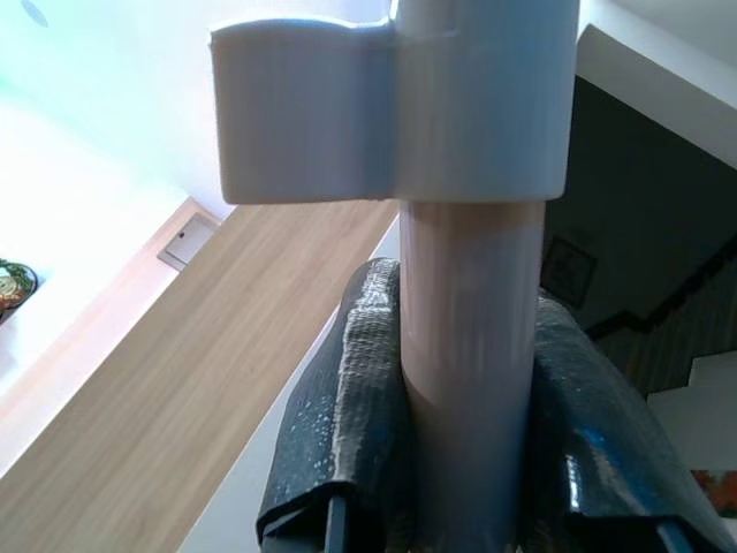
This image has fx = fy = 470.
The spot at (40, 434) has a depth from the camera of 84.5 cm.
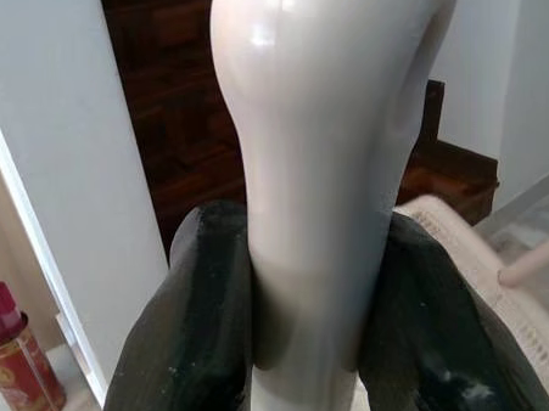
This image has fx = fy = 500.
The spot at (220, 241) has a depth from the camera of 7.3 cm.
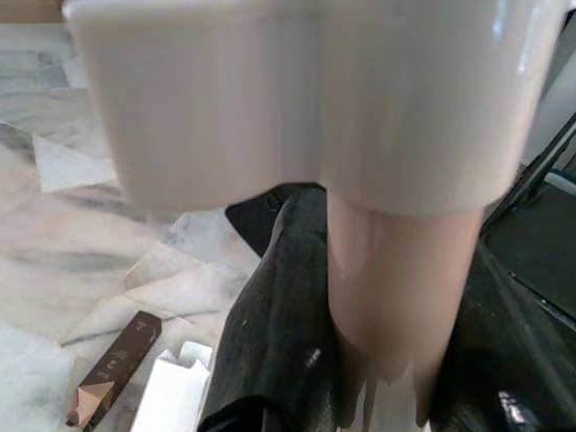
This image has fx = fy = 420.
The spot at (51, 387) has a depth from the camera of 66.4 cm.
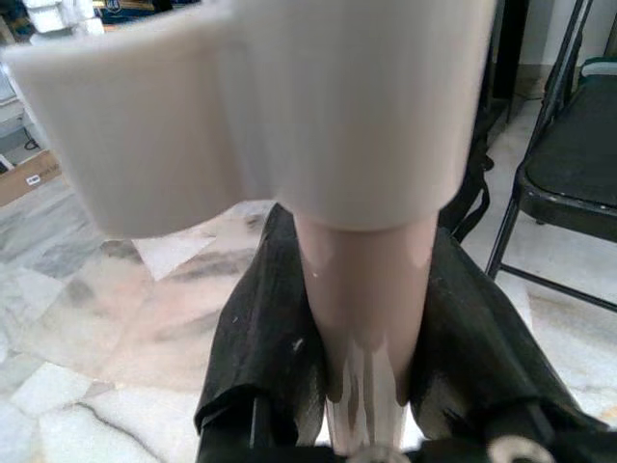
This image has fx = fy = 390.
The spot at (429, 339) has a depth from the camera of 6.2 cm.
